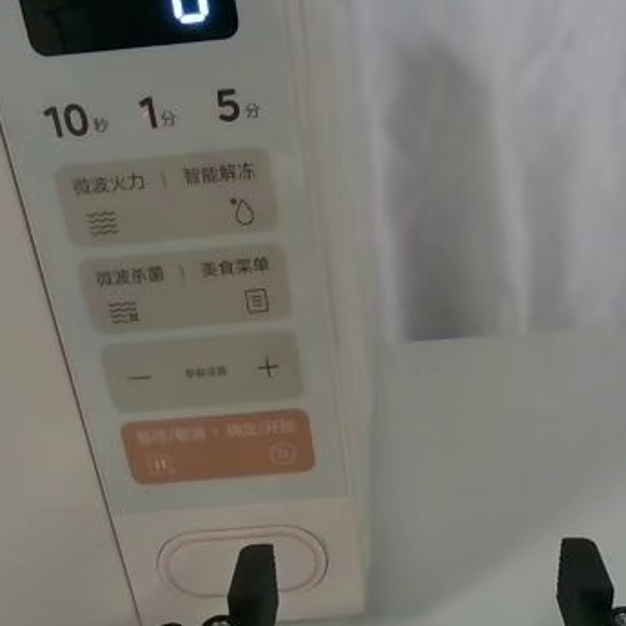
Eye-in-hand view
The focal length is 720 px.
the button at 185,195 breadth (meters) ... 0.021
length (the button at 185,195) (meters) ... 0.057
range to the button at 185,195 (meters) ... 0.192
